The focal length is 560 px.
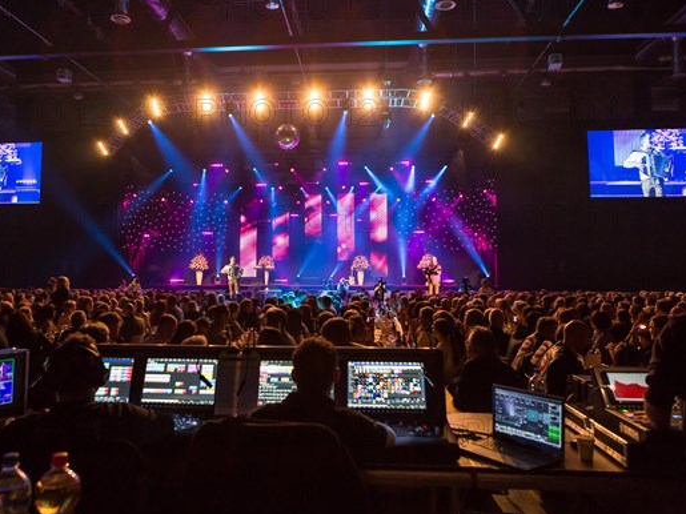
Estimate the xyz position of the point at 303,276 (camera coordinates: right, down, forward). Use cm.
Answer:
(-165, 79, 2282)

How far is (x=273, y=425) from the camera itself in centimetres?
156

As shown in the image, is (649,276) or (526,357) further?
(649,276)

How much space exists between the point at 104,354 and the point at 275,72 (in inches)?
543

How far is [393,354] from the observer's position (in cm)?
293

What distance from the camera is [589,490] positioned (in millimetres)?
2410

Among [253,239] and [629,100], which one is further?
[253,239]

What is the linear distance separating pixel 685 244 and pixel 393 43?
11703mm

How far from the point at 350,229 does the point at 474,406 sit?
18828mm

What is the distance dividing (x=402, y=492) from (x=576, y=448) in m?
1.29

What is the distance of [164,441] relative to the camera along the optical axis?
7.34 feet

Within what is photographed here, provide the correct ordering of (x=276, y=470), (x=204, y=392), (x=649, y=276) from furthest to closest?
1. (x=649, y=276)
2. (x=204, y=392)
3. (x=276, y=470)

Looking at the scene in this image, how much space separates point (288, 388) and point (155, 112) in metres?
11.3

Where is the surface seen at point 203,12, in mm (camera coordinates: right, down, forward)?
(-3315, -5787, 13056)

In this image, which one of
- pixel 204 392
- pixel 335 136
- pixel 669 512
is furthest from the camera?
pixel 335 136

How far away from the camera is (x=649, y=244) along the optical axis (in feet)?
52.4

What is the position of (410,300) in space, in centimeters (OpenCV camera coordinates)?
(110, 70, 909)

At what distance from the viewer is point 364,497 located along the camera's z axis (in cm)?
157

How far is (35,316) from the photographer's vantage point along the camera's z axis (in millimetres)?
6654

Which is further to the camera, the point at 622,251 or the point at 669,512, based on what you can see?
the point at 622,251

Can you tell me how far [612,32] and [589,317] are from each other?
4.78 m

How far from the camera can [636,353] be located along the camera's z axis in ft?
15.5

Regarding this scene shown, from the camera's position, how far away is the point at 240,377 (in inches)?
116
